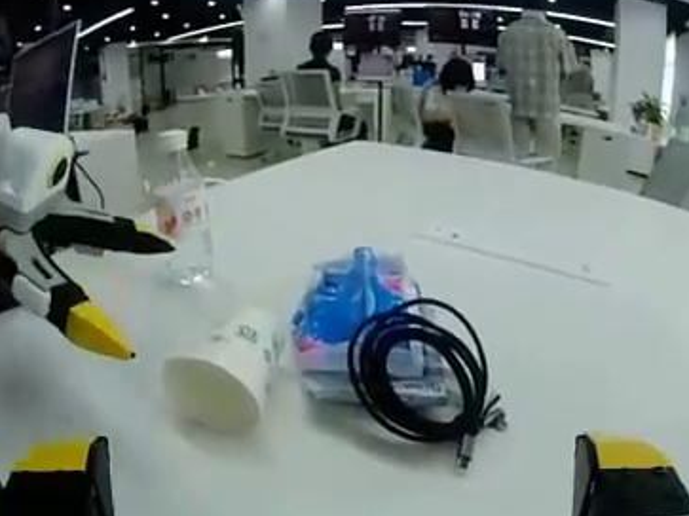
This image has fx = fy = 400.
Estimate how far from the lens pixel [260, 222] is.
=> About 24.5 inches.
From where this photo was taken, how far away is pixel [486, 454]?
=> About 9.6 inches.
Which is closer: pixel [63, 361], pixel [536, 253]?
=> Pixel [63, 361].
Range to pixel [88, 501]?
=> About 2.4 inches.
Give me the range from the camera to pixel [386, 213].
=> About 25.8 inches.
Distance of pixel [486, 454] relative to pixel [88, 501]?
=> About 10.0 inches.
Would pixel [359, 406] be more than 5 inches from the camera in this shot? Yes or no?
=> Yes.
